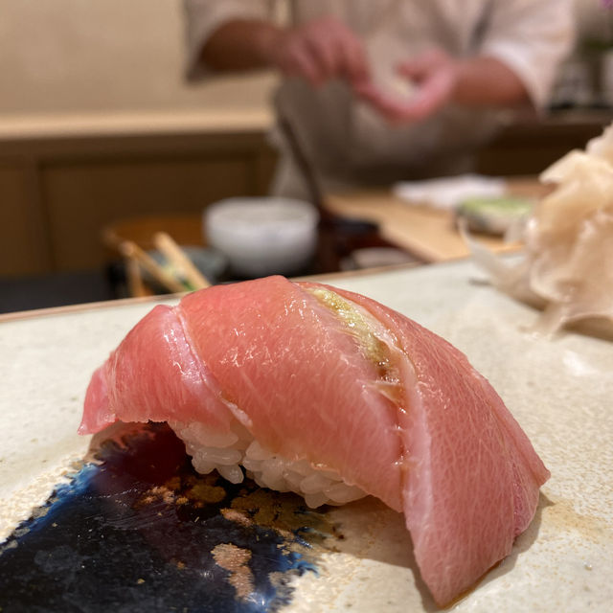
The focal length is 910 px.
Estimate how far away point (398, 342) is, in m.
0.13
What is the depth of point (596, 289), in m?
0.17
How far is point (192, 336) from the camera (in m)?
0.14
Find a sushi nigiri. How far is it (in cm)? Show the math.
Location: (332, 415)
Opposite edges: (133, 330), (535, 499)
Span in pixels = sqrt((535 - 133)^2 + (499 - 330)^2) = 436 px
True span ≈ 6.3 cm
Depth = focal length * true span / span in pixels = 910 * 6.3 / 436 = 13.1 cm
